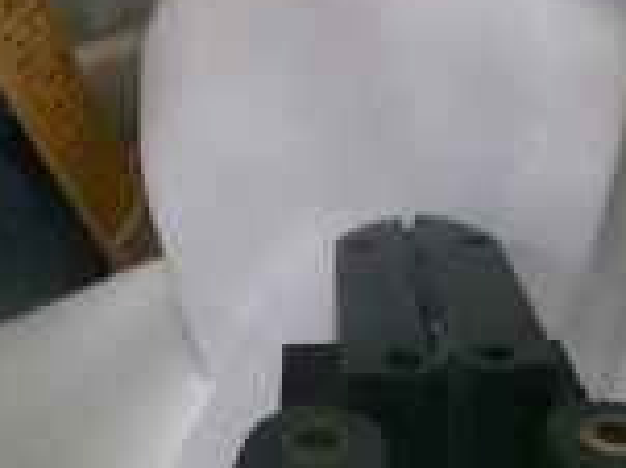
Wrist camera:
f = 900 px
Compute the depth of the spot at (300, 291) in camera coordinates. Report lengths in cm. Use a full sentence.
From the lens, the spot at (300, 291) is about 13.1 cm away.
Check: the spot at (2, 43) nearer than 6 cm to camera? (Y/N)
N
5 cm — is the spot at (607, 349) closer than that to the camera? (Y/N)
N
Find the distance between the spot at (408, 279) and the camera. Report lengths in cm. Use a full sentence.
Measured from the camera, the spot at (408, 279) is 9.4 cm away.
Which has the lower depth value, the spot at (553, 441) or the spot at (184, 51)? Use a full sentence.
Out of the spot at (553, 441) and the spot at (184, 51), closest to the camera is the spot at (553, 441).
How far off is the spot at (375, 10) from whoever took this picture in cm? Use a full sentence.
The picture puts the spot at (375, 10) at a depth of 13.4 cm.
